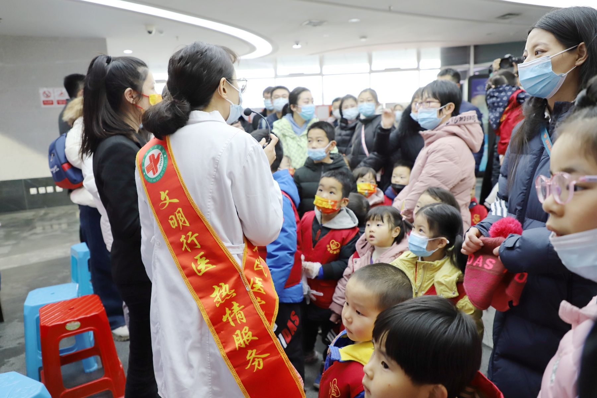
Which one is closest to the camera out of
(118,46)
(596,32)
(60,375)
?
(596,32)

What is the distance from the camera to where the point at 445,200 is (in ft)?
6.72

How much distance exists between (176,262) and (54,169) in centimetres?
213

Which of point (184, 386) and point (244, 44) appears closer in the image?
point (184, 386)

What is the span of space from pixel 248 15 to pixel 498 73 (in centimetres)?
440

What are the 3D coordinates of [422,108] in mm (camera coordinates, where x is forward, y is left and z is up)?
(2492, -730, 529)

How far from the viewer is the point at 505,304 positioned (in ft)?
3.94

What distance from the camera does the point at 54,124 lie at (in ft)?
24.7

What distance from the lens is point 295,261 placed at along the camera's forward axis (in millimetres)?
1952

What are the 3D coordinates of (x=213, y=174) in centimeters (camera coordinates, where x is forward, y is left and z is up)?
(116, 23, 7)

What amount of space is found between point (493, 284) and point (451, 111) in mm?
1537

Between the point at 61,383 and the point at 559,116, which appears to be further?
the point at 61,383

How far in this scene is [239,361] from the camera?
1.19m

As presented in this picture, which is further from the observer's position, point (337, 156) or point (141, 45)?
point (141, 45)

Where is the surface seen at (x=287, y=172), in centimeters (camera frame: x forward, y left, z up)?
(201, 5, 13)

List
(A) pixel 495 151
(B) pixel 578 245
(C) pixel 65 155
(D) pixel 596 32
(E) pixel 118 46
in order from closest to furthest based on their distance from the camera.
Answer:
1. (B) pixel 578 245
2. (D) pixel 596 32
3. (C) pixel 65 155
4. (A) pixel 495 151
5. (E) pixel 118 46

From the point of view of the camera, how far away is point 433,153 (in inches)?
90.9

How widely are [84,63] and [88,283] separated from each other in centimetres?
605

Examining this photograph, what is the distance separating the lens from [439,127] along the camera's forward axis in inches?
93.4

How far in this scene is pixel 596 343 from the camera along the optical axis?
1.74 feet

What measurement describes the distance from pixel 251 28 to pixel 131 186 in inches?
269

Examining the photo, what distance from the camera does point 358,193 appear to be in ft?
8.96

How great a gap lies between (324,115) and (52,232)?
586 centimetres
